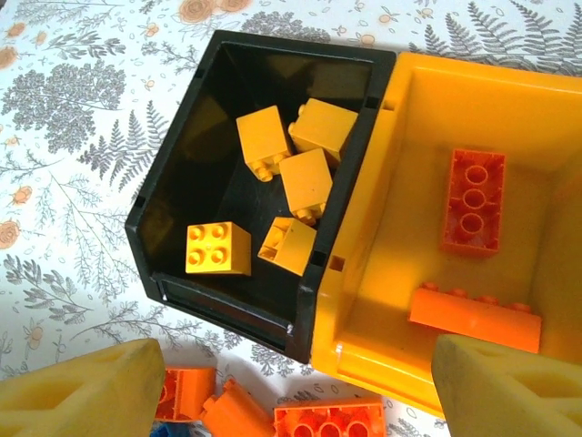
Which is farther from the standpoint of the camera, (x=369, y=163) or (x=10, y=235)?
(x=10, y=235)

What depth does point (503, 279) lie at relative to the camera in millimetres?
219

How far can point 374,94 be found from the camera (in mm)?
192

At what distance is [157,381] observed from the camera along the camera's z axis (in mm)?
91

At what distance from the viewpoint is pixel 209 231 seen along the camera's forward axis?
23.3 centimetres

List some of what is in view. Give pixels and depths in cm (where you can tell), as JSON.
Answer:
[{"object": "orange-yellow bin", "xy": [382, 182]}, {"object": "black bin", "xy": [173, 209], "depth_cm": 22.9}]

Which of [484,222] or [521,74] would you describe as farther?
[484,222]

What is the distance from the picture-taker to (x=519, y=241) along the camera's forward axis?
0.729 feet

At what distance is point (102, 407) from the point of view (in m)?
0.066

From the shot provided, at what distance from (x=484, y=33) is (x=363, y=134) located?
173 mm

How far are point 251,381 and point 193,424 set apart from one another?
0.163 ft

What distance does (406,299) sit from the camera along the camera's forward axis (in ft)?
0.748

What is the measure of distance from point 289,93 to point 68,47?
11.36 inches

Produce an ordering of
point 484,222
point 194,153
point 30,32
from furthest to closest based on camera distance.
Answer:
point 30,32
point 194,153
point 484,222

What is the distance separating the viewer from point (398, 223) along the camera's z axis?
0.243 metres

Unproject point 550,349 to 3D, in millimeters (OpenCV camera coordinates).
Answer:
(124, 63, 170)

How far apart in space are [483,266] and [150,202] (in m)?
0.209

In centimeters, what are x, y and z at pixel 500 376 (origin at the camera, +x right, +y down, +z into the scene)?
(4.0, 3.0, 6.7)
